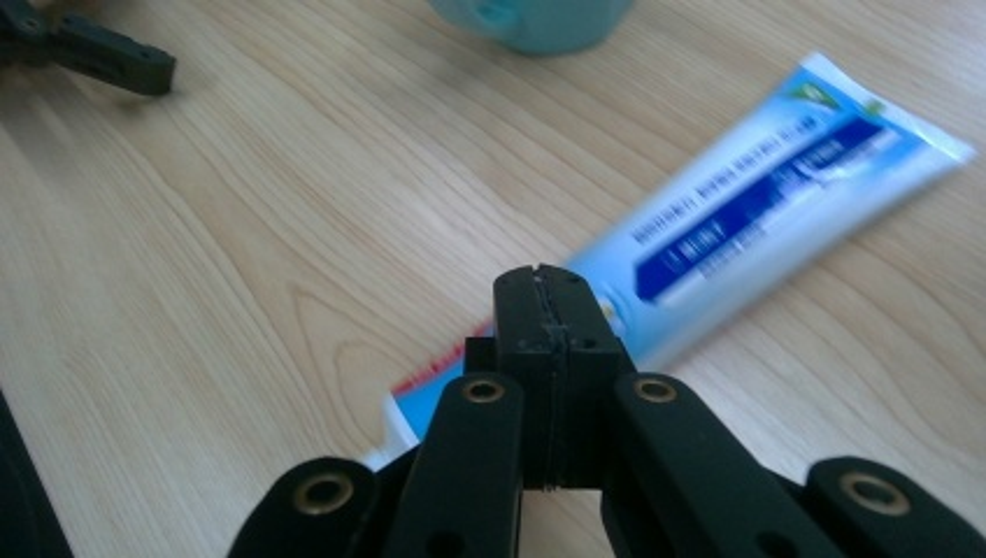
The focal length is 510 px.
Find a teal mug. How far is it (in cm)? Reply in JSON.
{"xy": [538, 26], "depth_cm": 19.8}
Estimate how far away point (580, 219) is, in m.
0.18
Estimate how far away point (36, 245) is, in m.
0.21
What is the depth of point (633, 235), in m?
0.14
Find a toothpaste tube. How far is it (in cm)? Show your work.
Location: (826, 156)
Opposite edges: (721, 138), (805, 261)
Apparent size = √((805 - 721)² + (261 - 138)²) = 149 px
Actual size ≈ 4.4 cm
Distance from the camera = focal length × actual size / apparent size = 510 × 4.4 / 149 = 15.1 cm
